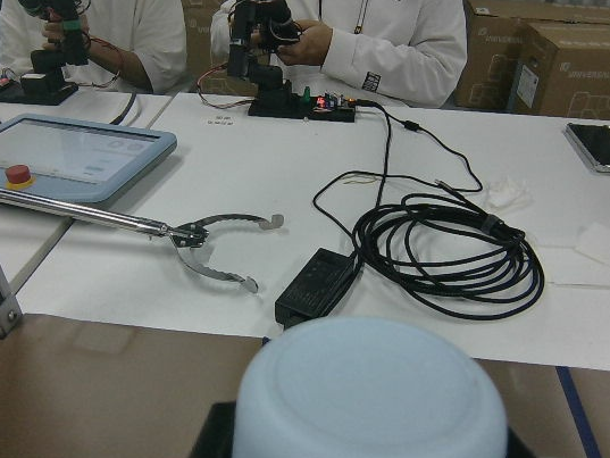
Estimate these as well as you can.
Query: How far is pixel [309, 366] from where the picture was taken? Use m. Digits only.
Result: 0.112
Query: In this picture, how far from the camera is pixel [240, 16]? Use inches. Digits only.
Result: 39.0
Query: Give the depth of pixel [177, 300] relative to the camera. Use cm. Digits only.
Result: 58.8
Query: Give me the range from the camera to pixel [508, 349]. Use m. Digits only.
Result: 0.539
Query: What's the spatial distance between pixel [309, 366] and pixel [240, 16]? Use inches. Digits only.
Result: 38.7
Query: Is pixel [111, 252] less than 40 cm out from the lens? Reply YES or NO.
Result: NO
